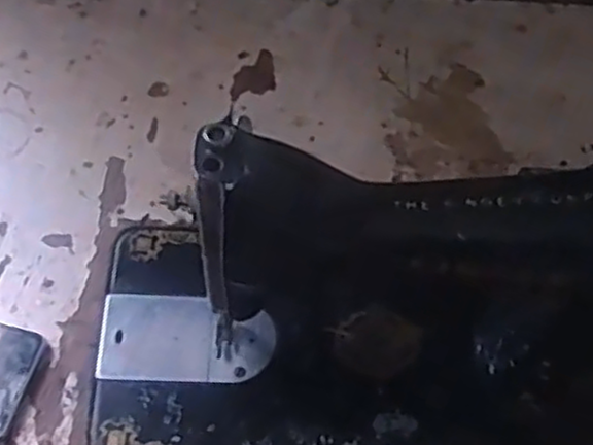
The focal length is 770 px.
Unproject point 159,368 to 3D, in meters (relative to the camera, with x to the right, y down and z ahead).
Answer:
(-0.091, 0.097, 0.506)

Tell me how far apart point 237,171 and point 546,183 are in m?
0.154

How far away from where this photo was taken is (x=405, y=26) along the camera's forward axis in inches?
27.00

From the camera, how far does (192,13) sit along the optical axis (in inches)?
27.12

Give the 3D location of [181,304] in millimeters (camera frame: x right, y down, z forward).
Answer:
(-79, 57, 535)

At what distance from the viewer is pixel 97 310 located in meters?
0.527

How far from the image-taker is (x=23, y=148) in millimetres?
603

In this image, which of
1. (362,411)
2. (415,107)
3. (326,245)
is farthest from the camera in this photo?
(415,107)

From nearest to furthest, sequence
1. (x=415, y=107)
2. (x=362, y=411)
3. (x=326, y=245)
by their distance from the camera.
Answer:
(x=326, y=245) < (x=362, y=411) < (x=415, y=107)

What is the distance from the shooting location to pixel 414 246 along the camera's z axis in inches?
15.20

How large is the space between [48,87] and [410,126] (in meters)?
0.288

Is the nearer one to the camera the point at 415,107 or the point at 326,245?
the point at 326,245

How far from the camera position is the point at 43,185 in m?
0.583

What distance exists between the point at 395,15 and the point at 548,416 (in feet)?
1.231

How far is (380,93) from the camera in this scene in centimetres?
64.5

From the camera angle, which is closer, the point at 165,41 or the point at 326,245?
the point at 326,245

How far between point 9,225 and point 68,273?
59mm

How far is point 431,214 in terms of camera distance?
38.3cm

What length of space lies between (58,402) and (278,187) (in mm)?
228

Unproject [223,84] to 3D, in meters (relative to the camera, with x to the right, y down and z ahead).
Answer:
(-0.057, -0.108, 0.644)

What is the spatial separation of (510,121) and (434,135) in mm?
65

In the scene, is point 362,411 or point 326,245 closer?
point 326,245

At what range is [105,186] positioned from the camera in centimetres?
59.0
